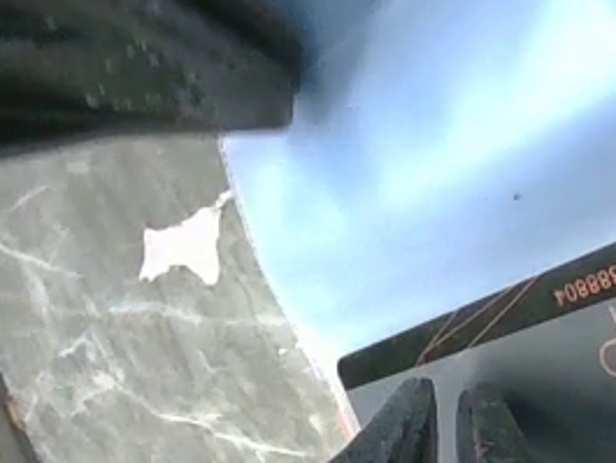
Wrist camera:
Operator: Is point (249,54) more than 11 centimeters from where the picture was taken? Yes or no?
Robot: Yes
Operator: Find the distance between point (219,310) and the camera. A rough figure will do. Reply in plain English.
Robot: The depth is 21 centimeters.
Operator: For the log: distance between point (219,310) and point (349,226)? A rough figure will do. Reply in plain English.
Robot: Estimated: 6 centimeters.
